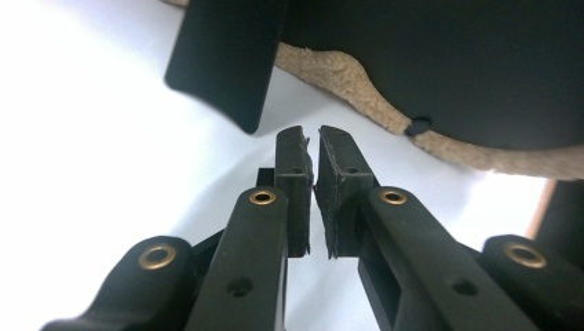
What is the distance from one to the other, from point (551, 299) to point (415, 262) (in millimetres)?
23

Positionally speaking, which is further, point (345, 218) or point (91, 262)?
point (91, 262)

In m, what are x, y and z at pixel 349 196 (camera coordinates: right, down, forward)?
(0.016, 0.009, 0.086)

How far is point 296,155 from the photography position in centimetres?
9.6

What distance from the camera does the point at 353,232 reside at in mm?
90

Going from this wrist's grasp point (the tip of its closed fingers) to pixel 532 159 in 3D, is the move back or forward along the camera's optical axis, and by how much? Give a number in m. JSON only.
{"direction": "forward", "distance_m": 0.080}

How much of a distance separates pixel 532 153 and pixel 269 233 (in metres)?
0.201

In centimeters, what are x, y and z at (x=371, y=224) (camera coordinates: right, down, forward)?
(2.0, 1.5, 7.6)

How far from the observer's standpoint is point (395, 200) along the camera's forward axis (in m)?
0.079

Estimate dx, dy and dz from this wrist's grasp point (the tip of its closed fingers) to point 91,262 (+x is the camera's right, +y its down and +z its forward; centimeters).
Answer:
(-9.6, 4.9, 2.7)

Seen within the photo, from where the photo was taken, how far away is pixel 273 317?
47 millimetres

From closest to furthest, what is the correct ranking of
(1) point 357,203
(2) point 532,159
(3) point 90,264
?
1. (1) point 357,203
2. (3) point 90,264
3. (2) point 532,159

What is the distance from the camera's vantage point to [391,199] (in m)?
0.080

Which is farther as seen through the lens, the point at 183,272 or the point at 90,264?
the point at 90,264

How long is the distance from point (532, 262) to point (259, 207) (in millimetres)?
60

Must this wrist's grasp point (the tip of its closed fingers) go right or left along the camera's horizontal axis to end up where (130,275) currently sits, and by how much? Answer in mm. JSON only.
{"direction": "left", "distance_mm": 36}

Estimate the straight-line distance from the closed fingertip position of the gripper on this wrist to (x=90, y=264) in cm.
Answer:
11.1

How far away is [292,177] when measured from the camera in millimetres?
86

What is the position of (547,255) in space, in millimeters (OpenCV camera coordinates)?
(53, 19, 62)

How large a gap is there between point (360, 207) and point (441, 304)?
1.47 inches

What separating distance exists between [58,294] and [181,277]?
11.1 cm

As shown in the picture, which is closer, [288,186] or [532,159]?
[288,186]

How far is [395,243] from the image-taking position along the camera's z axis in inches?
2.48

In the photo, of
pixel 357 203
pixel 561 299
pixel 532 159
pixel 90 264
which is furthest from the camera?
pixel 532 159

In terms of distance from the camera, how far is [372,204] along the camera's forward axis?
0.076m

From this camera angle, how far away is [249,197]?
7.9cm

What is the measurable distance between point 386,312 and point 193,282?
0.145 ft
